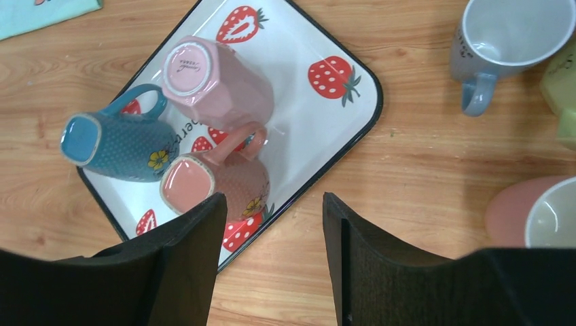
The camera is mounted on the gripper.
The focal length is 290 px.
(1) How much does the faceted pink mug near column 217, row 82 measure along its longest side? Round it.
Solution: 12 cm.
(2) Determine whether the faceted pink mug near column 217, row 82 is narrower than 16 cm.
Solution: Yes.
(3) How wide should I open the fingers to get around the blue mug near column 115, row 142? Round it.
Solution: 11 cm.
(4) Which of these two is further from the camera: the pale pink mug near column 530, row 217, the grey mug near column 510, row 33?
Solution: The grey mug.
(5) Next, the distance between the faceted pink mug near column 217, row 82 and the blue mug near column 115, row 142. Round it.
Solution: 13 cm.
